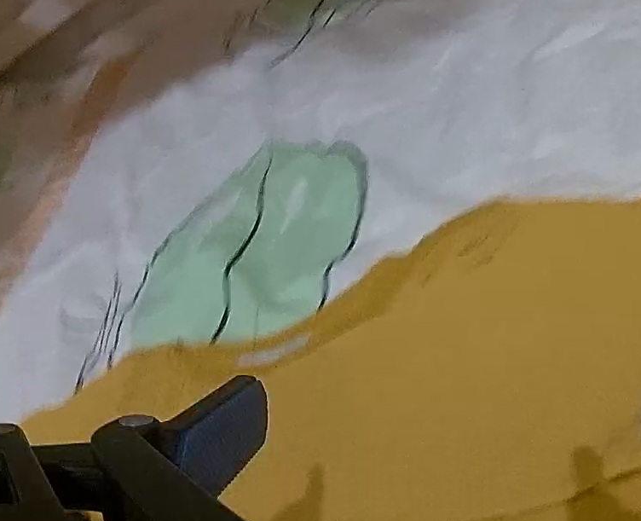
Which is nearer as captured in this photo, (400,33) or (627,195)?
(627,195)

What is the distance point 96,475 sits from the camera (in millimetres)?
87

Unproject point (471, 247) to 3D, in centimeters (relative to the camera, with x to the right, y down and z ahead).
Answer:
(7.1, -0.6, 29.5)

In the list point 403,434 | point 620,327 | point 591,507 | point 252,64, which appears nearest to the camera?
point 591,507

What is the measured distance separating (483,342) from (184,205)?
1.209 feet

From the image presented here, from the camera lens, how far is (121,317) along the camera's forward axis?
493mm

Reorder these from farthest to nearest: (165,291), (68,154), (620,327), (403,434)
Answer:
(68,154) > (165,291) > (403,434) > (620,327)

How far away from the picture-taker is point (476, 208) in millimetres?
310

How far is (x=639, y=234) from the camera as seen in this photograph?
24.7 centimetres

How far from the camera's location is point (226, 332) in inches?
15.20

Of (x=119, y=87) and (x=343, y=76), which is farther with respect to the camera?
(x=119, y=87)

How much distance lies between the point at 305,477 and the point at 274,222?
218 millimetres

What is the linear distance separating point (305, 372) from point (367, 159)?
0.564ft

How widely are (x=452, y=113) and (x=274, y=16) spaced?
0.466 m

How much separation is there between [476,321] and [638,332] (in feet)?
0.231

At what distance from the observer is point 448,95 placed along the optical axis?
43.6 cm

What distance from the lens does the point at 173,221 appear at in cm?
54.9

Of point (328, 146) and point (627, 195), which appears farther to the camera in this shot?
point (328, 146)

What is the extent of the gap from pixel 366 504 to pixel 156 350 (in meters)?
0.226

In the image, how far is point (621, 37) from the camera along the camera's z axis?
0.373 metres

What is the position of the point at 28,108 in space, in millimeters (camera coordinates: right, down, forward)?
(-528, -256, 1027)

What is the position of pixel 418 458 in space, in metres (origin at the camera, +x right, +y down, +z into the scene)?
(0.036, 0.077, 0.237)

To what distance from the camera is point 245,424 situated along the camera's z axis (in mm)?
125
